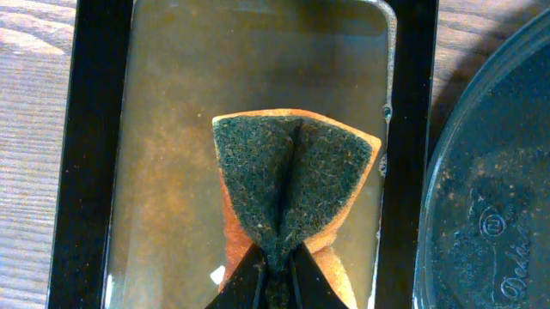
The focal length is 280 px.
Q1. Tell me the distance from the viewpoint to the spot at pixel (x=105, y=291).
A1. From the viewpoint of this photo, the spot at pixel (x=105, y=291) is 18.0 cm away.

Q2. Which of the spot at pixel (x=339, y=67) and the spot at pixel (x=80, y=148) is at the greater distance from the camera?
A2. Of the spot at pixel (x=339, y=67) and the spot at pixel (x=80, y=148), the one farther from the camera is the spot at pixel (x=339, y=67).

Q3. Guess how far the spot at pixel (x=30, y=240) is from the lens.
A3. The camera's distance to the spot at pixel (x=30, y=240) comes out to 18.4 cm.

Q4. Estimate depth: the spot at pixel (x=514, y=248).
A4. Along the camera's viewing axis, the spot at pixel (x=514, y=248) is 17.8 cm out.

